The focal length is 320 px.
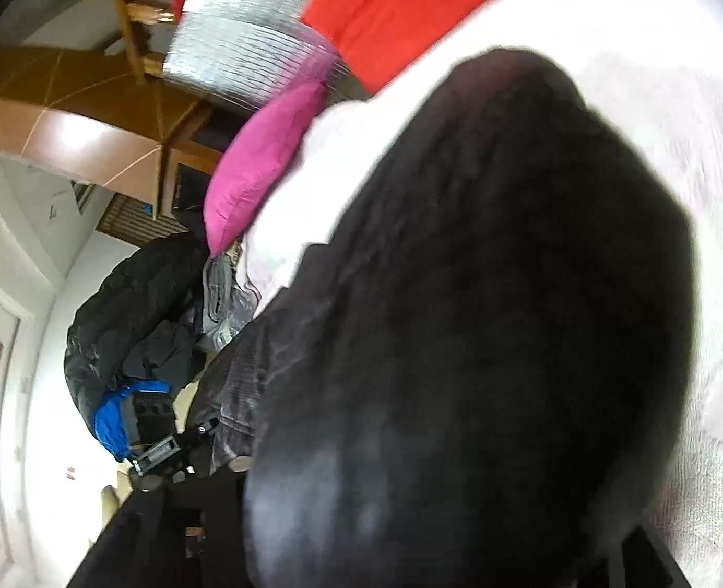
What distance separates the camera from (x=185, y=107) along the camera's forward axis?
2.767 ft

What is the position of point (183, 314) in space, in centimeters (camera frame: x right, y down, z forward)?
(-50.7, 4.9, 81.4)

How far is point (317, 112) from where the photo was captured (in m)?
0.64

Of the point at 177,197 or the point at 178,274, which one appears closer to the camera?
the point at 178,274

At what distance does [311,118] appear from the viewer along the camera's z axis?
0.62 metres

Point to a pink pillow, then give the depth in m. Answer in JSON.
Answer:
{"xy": [261, 158], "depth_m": 0.538}

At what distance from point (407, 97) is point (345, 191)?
167 mm

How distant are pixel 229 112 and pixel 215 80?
14.3cm

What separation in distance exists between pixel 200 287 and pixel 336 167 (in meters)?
0.58

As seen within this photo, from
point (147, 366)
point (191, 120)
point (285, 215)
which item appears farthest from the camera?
point (191, 120)

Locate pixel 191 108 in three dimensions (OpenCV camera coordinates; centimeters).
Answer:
(-57.5, -63.2, 84.1)

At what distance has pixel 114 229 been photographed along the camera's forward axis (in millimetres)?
3381

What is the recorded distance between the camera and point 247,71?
29.45 inches

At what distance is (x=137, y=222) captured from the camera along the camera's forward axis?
3.56 metres

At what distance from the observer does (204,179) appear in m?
0.93

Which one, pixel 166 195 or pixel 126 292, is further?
pixel 166 195

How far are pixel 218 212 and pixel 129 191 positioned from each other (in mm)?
720

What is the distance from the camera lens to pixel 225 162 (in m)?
0.65
